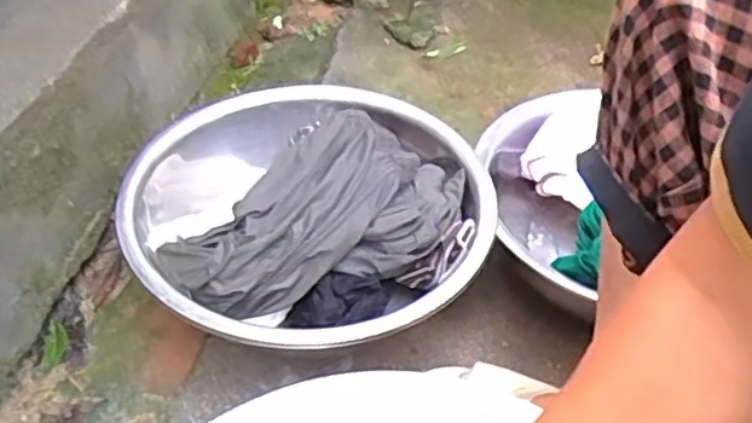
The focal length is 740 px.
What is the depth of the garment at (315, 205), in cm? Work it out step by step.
Opposite edges: (155, 263), (464, 171)
Actual size: about 32.6 cm
Size in the image = sqrt((464 - 155)^2 + (263 - 171)^2) = 322 px
Depth = focal length * actual size / size in the image = 740 * 32.6 / 322 = 74.9 cm
